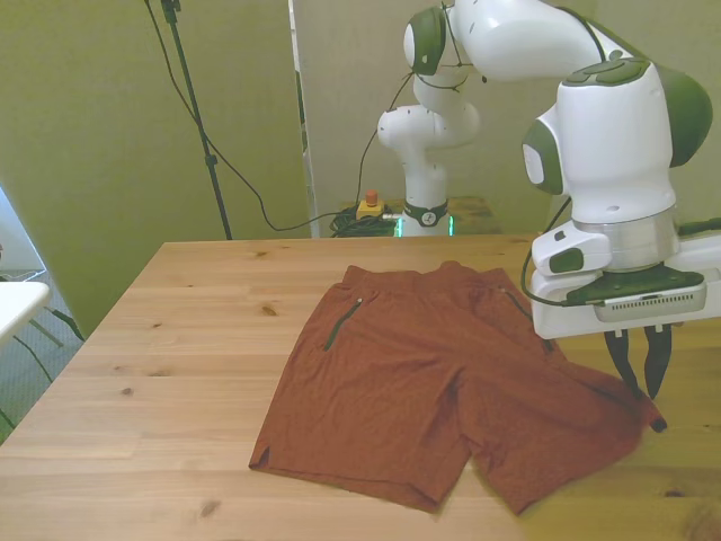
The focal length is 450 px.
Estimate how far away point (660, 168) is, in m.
0.377
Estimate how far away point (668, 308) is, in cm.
43.3
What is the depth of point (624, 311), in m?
0.446
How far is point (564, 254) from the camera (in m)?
0.426
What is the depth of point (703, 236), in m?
0.414
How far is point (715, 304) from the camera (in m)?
0.420
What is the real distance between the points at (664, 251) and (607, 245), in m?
0.047
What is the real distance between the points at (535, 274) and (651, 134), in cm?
16.4
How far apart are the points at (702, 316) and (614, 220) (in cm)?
13.9
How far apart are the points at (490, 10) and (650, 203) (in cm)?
35.3
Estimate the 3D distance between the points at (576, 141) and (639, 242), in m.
0.105
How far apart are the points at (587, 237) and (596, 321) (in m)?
0.097
